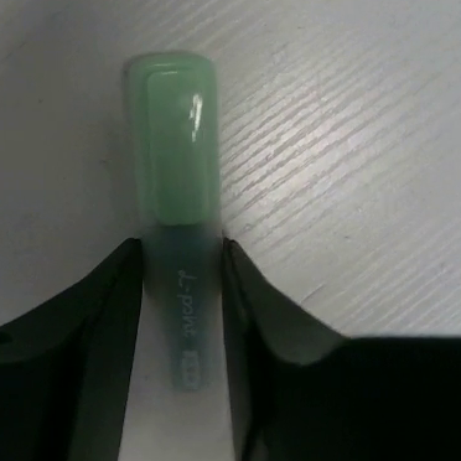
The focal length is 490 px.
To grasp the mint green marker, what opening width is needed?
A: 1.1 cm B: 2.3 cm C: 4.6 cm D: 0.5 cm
B
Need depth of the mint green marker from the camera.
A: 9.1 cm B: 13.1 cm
B
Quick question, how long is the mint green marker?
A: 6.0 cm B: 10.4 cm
B
